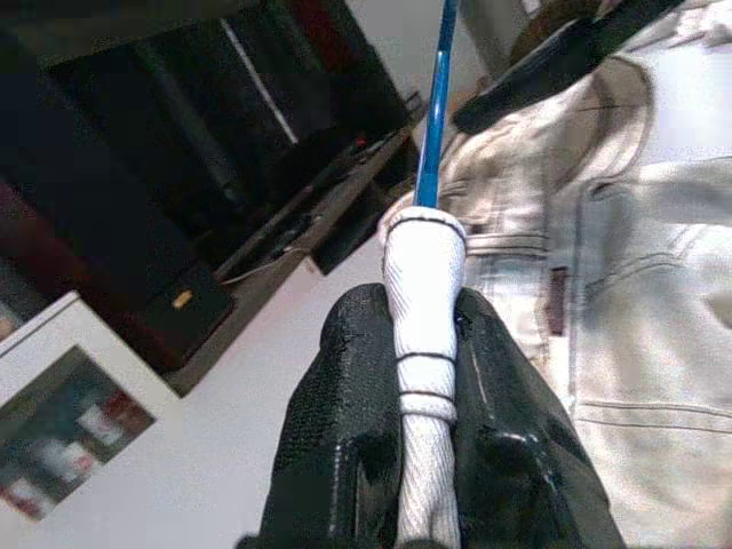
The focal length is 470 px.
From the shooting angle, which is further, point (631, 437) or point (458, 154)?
point (458, 154)

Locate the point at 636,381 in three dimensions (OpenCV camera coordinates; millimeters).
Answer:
(110, 45, 193)

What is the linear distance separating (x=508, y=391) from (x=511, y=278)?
0.674 feet

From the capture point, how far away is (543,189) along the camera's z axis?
10.69 inches

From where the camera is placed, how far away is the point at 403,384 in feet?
0.22

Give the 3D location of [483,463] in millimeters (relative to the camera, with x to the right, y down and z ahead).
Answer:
(14, 24, 58)

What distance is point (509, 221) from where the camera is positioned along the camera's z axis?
0.890 ft

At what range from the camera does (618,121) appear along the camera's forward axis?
0.29 m

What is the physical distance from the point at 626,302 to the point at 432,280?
185mm

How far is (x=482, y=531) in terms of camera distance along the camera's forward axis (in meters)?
0.06

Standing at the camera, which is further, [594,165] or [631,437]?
[594,165]

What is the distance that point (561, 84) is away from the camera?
0.22m

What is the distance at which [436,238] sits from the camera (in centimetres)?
8.1

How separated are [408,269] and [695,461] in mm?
142

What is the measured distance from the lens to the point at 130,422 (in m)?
0.95

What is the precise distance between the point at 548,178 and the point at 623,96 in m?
0.08

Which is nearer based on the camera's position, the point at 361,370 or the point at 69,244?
the point at 361,370

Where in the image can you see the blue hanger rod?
(431, 114)
